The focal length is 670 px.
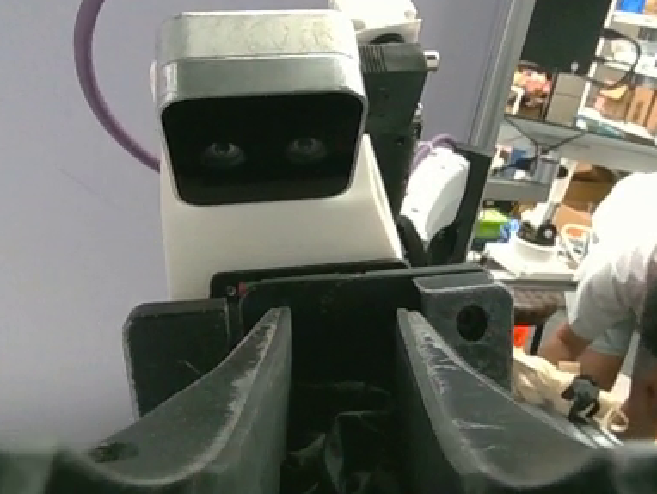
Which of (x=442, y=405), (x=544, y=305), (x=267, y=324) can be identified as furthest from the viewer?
(x=544, y=305)

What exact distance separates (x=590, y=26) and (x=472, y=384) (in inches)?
36.49

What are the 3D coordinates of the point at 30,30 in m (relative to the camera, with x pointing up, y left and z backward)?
(0.192, 0.264, -0.597)

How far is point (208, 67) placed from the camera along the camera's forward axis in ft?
0.46

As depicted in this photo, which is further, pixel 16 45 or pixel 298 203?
pixel 16 45

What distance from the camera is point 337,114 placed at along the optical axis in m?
0.15

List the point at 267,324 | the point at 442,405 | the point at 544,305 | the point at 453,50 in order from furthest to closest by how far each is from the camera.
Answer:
the point at 544,305, the point at 453,50, the point at 267,324, the point at 442,405

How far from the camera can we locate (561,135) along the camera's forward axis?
0.97 metres

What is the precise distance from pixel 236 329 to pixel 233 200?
33 millimetres

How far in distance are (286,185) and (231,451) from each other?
0.09 metres

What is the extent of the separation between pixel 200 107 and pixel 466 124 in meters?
0.70

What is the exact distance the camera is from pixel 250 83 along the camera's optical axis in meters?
0.14

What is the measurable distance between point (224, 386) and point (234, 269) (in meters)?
0.06

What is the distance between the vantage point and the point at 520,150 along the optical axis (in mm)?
1004

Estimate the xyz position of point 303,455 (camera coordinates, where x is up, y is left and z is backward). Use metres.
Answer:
(-0.045, 0.005, -0.146)

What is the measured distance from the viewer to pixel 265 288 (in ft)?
0.51

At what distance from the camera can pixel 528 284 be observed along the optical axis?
1461mm

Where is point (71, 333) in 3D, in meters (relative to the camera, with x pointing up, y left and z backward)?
(-0.089, 0.270, -0.713)

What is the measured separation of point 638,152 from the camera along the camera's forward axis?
3.405 ft

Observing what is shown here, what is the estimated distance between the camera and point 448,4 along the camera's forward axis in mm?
731

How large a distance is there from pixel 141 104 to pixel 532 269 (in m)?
1.05

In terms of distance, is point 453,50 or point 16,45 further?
point 453,50

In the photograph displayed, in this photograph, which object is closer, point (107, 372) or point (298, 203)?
point (298, 203)
